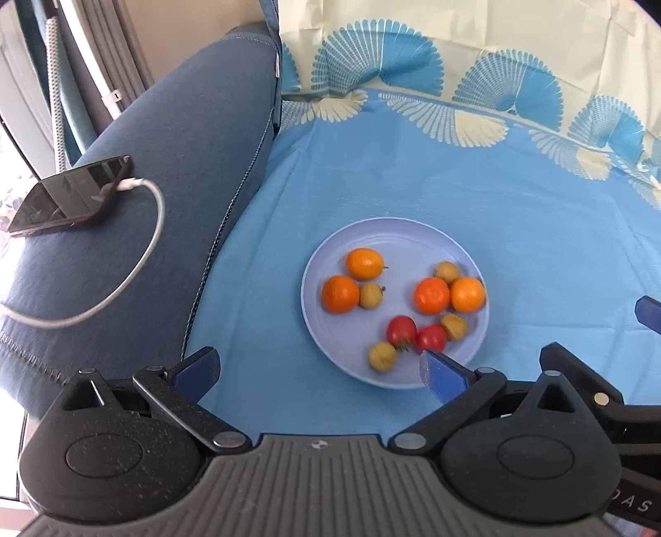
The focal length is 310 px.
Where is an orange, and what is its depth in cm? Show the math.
Position in the image: (341, 293)
Edges: (321, 294), (359, 294)
Size in the image = 359 − 321 = 38 px
Real size ≈ 3.6 cm
Distance = focal length × real size ÷ size in the image = 310 × 3.6 ÷ 38 = 29.4 cm
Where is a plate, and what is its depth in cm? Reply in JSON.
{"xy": [412, 247], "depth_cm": 33.2}
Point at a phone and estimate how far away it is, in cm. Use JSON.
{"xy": [77, 196], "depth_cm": 18.9}
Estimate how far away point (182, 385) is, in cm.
10.1
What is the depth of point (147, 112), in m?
0.275
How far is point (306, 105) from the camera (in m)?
0.500
